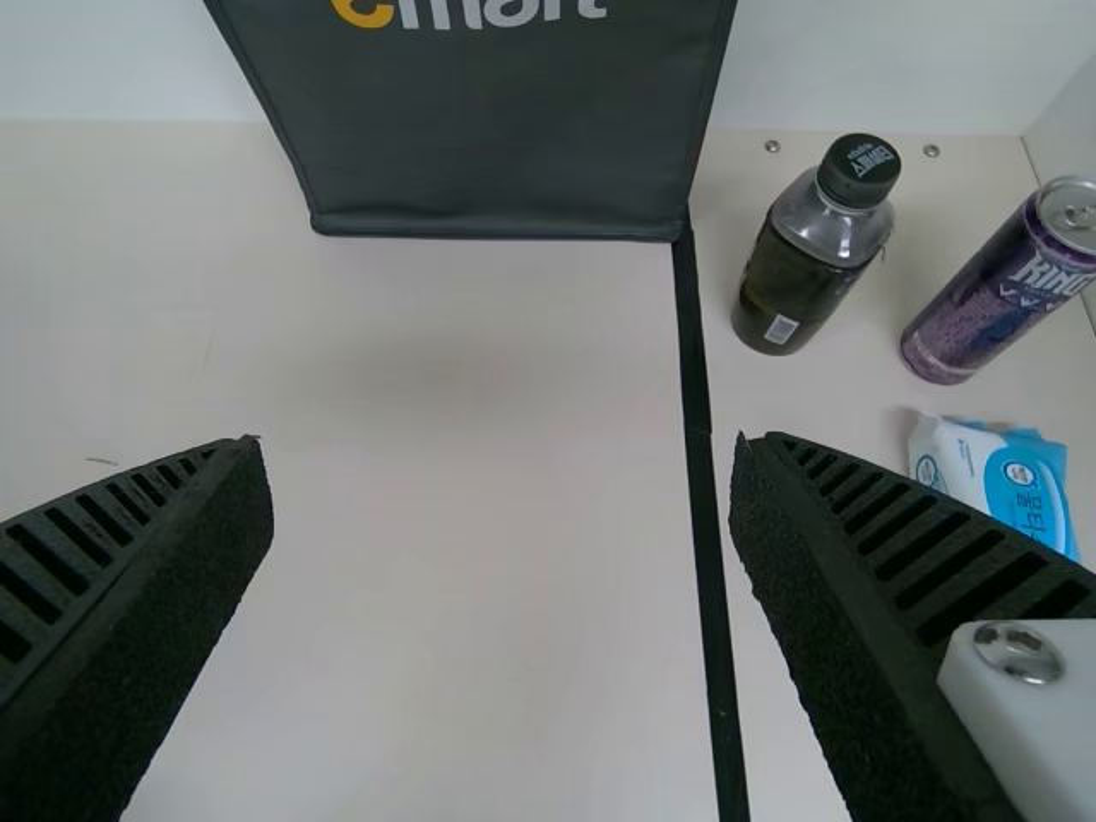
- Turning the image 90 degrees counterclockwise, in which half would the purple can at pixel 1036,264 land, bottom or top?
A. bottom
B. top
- B
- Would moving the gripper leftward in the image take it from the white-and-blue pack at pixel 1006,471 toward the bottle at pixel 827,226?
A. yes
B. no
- A
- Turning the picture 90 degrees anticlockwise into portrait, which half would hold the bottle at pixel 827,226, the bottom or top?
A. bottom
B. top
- B
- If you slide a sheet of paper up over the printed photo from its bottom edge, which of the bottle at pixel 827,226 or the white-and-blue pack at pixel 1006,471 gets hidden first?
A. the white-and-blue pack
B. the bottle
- A
